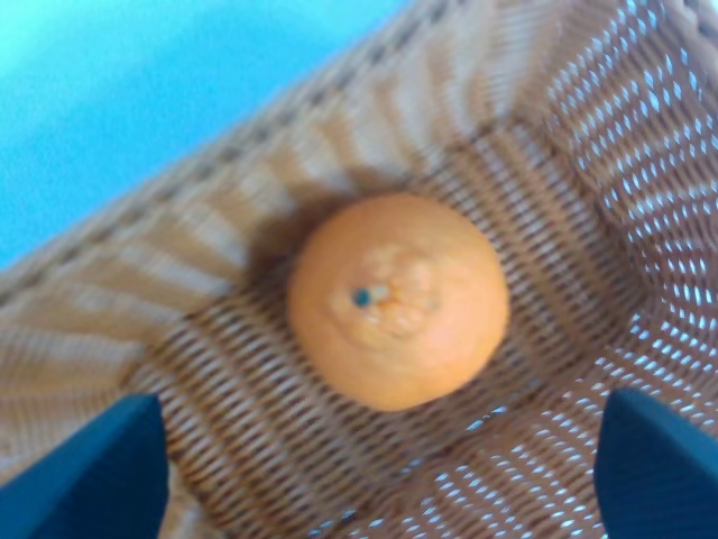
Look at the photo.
distance from camera to the orange (mm)? Leave out the unit. Answer: 249
What's the depth to the spot at (241, 469) (mm)? Leave out the unit. Answer: 316
Looking at this photo, would you say the spot at (195, 383) is nearer to the camera than the spot at (645, 120)? Reply YES or NO. Answer: NO
